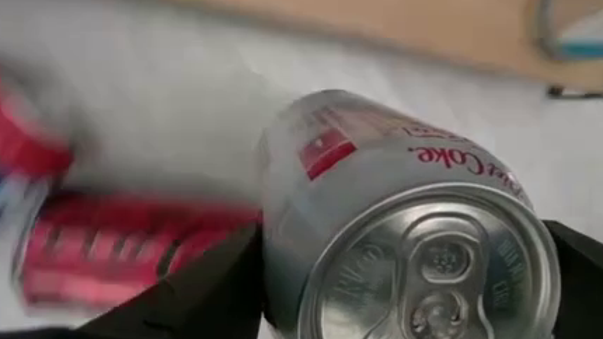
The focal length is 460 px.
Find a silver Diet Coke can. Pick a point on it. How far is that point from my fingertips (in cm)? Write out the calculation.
Where the fingertips would meet: pixel (402, 254), depth ≈ 10.9 cm
Silver Diet Coke can: pixel (403, 262), depth ≈ 8.4 cm
Forward = object depth - fingertip depth = 8.4 - 10.9 = -2.5 cm
Right of the fingertips ≈ -0.2 cm
Down from the fingertips ≈ -0.3 cm
Distance = √(forward² + right² + down²) = √((-2.5)² + (-0.2)² + (-0.3)²) = 2.5 cm
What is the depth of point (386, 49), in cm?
29.1
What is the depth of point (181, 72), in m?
0.264
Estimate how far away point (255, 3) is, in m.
0.227
